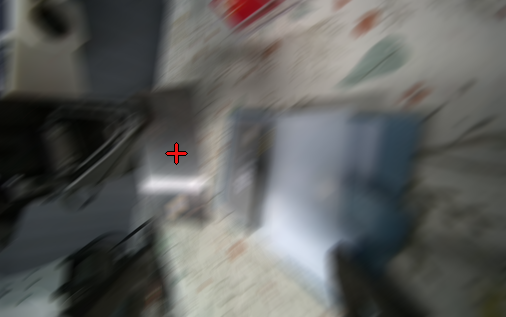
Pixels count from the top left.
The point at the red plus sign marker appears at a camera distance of 116 mm.
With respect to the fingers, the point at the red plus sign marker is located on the left.
